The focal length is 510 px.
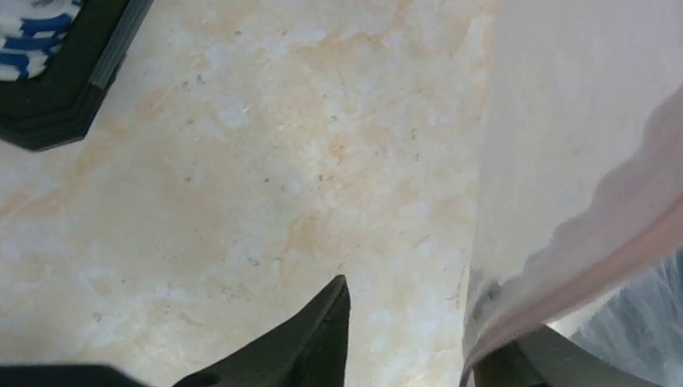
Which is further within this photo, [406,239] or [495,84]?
[495,84]

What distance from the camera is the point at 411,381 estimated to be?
30.3 cm

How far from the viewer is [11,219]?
0.217 metres

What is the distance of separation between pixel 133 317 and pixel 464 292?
0.612 feet

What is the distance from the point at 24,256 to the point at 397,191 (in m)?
0.174

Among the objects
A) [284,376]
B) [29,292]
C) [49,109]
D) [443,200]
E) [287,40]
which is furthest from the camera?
[443,200]

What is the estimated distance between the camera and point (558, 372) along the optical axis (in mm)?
70

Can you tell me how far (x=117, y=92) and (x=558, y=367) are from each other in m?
0.212

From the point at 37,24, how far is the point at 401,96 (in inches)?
6.82

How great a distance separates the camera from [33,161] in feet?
0.718

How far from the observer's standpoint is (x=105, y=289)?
23.2cm

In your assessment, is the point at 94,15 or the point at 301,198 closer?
the point at 94,15

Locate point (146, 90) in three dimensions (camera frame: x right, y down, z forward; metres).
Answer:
(-0.082, -0.044, 0.234)

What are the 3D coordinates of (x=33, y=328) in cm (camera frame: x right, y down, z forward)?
(-12.3, 5.5, 22.2)

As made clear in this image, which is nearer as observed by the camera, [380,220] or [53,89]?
[53,89]

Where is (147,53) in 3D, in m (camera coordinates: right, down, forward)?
(-0.081, -0.059, 0.234)

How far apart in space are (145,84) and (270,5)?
6.9cm

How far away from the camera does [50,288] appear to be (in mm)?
223

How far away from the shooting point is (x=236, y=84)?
0.820 ft

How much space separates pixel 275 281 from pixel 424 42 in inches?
6.15

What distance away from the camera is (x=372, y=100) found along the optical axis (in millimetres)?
280

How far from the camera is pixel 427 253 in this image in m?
0.302

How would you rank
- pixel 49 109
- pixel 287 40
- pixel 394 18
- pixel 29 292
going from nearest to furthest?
pixel 49 109
pixel 29 292
pixel 287 40
pixel 394 18
